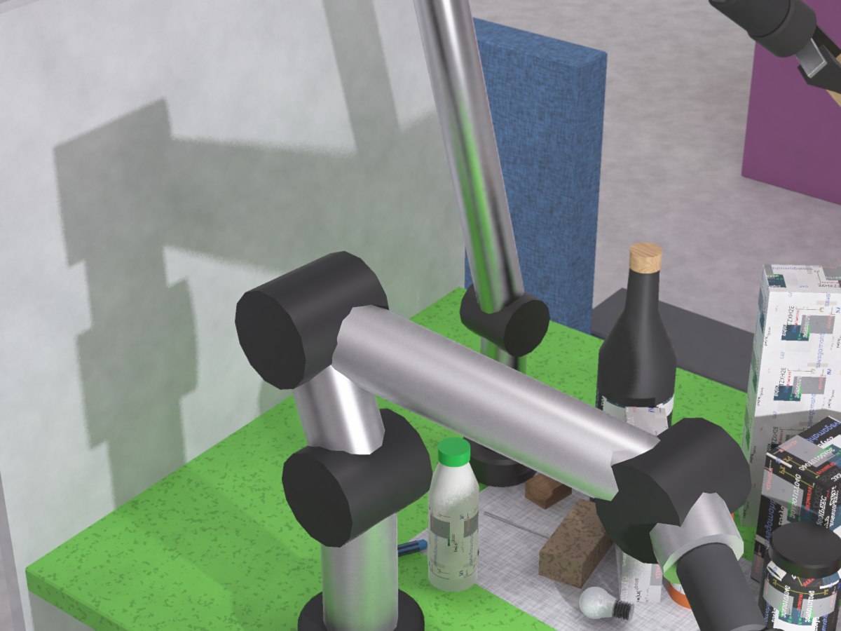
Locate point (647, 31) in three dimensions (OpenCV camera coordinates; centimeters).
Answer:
(72.7, -90.9, 520.7)

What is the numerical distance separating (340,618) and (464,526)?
158mm

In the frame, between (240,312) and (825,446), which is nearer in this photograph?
(240,312)

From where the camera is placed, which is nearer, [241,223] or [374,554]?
[374,554]

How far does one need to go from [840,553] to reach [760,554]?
14.6cm

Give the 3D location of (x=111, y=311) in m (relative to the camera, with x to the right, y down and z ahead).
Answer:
(-0.299, -0.004, 1.575)

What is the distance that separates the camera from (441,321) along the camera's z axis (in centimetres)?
200.0

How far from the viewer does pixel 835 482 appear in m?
1.460

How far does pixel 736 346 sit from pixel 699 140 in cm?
157.7

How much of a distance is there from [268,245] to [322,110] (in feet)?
0.512

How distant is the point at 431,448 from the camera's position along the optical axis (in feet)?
5.789

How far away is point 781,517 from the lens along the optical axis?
151.2 cm

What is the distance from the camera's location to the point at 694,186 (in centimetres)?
422.0

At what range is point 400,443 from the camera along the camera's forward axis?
1.374 meters

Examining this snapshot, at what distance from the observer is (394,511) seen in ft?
4.525

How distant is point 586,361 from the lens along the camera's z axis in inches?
75.54

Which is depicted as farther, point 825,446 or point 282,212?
point 282,212
